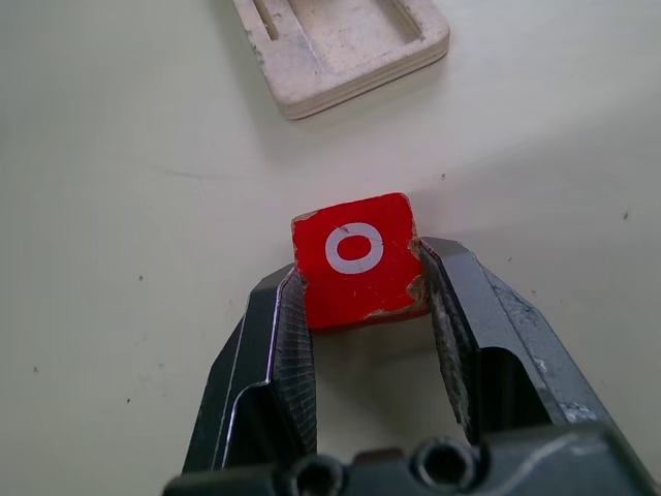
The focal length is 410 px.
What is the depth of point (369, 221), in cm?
10.3
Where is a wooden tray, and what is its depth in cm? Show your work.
Position in the image: (324, 52)
Opposite edges: (258, 59), (438, 59)
Size in the image = 438 - 258 = 180 px
Actual size ≈ 5.9 cm
Distance = focal length × actual size / size in the image = 410 × 5.9 / 180 = 13.4 cm
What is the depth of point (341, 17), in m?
0.142
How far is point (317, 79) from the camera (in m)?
0.128
